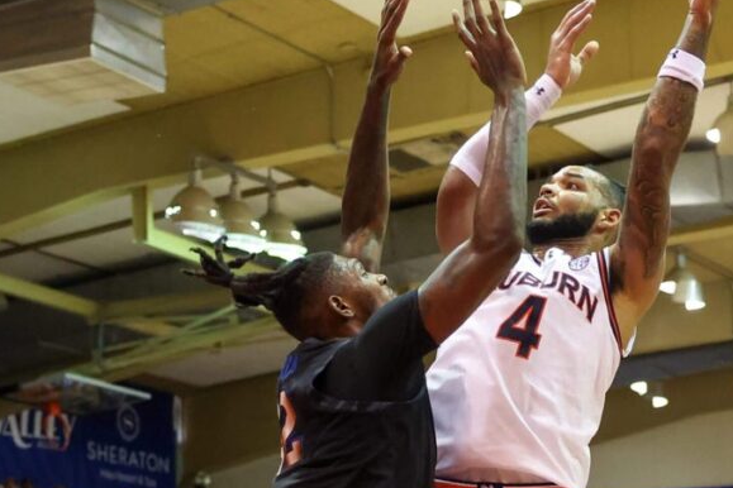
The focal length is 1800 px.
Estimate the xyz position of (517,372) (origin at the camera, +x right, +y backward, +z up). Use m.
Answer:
(0.42, -5.05, -0.36)

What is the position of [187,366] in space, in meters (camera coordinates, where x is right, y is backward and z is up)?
(-2.66, -27.13, -1.83)

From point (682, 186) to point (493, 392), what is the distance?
12.7 m

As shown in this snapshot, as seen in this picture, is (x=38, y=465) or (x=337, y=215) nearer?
(x=337, y=215)

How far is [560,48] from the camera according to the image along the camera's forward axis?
5.43 meters

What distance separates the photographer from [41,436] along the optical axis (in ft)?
84.5

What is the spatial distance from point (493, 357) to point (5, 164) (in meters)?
12.5

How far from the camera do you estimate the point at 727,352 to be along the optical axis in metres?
24.0

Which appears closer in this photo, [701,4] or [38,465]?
[701,4]

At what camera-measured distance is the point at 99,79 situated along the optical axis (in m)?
12.3

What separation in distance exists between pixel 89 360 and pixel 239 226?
7.12 metres

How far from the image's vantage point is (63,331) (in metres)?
22.1

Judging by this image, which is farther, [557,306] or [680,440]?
[680,440]

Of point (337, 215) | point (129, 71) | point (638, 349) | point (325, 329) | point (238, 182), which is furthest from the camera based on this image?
point (638, 349)

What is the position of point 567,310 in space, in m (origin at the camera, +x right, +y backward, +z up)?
(0.58, -5.16, -0.19)

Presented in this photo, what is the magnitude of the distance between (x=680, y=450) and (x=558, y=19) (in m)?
13.7

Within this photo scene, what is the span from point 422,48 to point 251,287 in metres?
10.4

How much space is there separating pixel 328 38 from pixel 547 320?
10.1 metres

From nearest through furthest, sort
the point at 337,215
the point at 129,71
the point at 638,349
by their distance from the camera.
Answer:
1. the point at 129,71
2. the point at 337,215
3. the point at 638,349

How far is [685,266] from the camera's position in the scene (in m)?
20.0

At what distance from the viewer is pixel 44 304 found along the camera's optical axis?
21471 mm

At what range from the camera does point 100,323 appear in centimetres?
2172

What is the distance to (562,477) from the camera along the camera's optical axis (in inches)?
198
